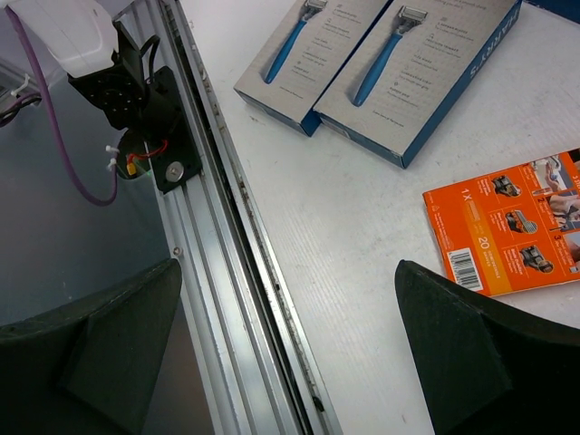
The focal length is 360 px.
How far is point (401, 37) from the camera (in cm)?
35.6
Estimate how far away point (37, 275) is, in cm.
53.5
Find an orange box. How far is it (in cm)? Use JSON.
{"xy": [506, 226], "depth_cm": 28.3}
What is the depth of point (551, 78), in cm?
32.4
